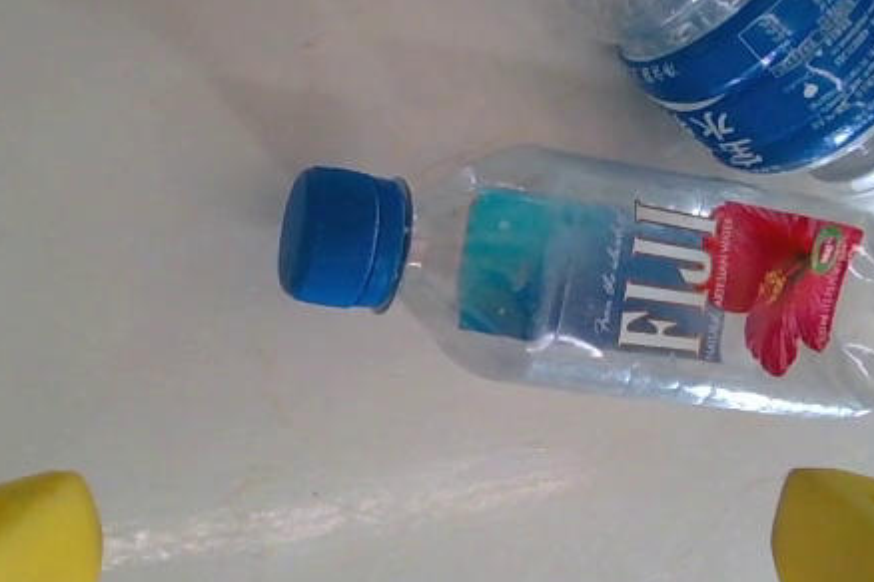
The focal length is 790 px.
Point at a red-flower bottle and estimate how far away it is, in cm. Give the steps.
Position in the image: (573, 272)
Opposite edges: (576, 390), (607, 163)
Apparent span = sqrt((607 - 576)^2 + (390 - 163)^2) = 229 px
Actual span: about 5.2 cm
Distance from the camera = focal length * actual span / apparent span = 790 * 5.2 / 229 = 17.9 cm
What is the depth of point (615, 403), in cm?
23.7
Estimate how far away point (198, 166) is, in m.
0.193
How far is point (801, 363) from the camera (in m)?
0.196
